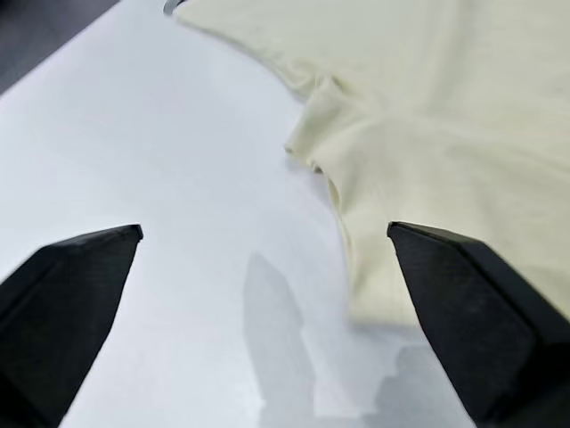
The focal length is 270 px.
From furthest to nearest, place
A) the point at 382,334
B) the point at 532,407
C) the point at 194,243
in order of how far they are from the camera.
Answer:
the point at 194,243
the point at 382,334
the point at 532,407

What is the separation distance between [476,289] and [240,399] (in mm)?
113

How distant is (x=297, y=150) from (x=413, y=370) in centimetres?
14.2

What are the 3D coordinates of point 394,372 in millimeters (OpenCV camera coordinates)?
(46, 62, 115)

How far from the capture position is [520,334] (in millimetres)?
51

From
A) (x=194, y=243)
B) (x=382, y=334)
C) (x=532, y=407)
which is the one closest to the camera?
(x=532, y=407)

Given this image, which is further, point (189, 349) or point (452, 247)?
point (189, 349)

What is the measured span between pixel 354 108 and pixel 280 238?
10.8 centimetres

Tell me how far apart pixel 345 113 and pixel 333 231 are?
0.092 metres

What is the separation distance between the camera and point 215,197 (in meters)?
0.189

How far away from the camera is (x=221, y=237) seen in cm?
17.3

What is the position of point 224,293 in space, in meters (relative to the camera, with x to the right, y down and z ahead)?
(-0.035, 0.038, 0.154)

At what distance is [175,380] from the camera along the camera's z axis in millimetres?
138

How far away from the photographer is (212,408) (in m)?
0.127

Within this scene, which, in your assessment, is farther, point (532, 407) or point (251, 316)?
point (251, 316)

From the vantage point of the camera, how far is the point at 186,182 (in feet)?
0.667

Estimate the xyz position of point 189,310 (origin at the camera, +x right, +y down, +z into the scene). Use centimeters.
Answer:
(-5.6, 4.8, 15.4)

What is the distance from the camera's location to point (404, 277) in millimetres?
91

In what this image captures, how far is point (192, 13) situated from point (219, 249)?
1.127 feet

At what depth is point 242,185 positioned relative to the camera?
0.613 feet

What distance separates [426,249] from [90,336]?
0.097 m

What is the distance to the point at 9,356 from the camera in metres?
0.049
